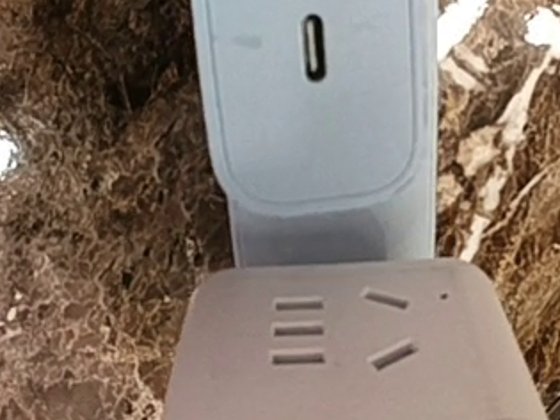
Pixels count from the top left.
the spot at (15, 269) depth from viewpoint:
15.4 centimeters
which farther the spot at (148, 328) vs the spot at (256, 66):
the spot at (148, 328)
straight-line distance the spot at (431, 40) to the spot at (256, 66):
2.2 centimeters
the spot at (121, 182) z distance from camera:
14.8 centimeters
